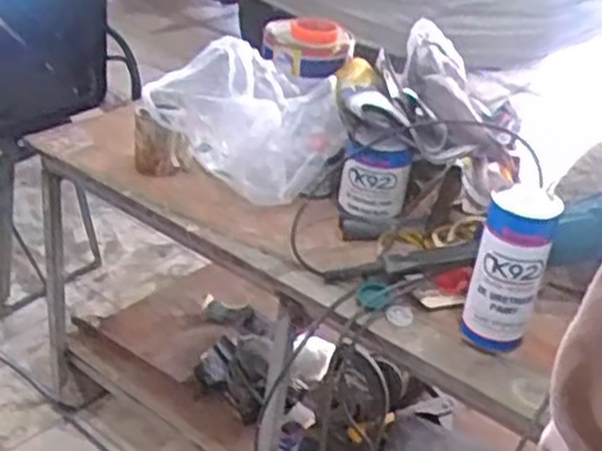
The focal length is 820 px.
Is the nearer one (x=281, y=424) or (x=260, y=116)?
(x=260, y=116)

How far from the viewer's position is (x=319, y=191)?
1.301m

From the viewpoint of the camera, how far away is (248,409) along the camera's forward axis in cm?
147.9

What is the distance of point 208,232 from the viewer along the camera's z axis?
1.239m

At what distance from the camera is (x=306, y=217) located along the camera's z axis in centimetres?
124.4

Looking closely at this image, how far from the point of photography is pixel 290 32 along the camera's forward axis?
1.408 meters

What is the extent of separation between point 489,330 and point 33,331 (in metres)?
1.306

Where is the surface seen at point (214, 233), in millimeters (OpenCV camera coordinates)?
(-130, 12, 1239)

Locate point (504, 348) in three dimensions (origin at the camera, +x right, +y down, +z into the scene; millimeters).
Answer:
(255, 154, 1024)

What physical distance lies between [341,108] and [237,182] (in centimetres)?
20.3

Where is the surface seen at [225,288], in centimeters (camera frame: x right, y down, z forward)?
(-17.6, 14.7, 190.9)

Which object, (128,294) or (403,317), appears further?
(128,294)

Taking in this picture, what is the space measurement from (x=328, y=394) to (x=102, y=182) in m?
0.533

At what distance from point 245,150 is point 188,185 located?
0.150 meters

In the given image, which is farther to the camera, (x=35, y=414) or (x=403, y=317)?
(x=35, y=414)

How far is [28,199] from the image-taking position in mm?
2500

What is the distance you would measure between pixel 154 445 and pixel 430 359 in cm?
83.7

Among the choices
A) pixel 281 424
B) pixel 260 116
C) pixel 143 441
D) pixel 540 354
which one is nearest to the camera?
pixel 540 354

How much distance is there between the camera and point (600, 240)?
1.071 meters

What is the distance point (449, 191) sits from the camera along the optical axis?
49.19 inches

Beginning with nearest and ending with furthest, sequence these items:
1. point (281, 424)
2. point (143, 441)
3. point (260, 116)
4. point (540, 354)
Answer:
1. point (540, 354)
2. point (260, 116)
3. point (281, 424)
4. point (143, 441)

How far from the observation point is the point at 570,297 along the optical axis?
42.65 inches

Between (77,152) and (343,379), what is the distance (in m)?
0.611
